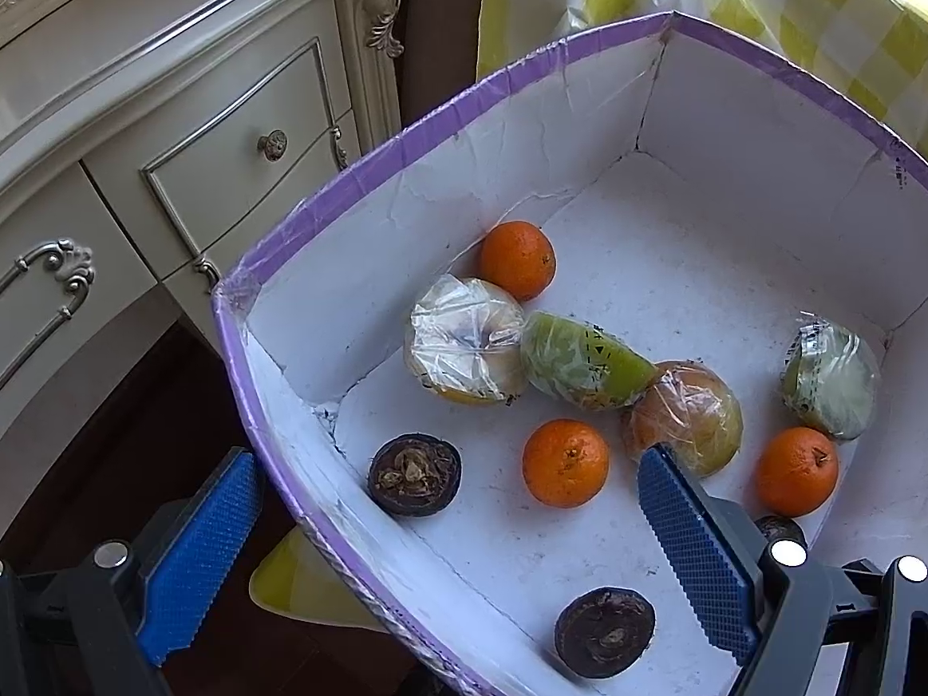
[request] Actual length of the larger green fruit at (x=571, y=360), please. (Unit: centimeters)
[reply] 5.8cm
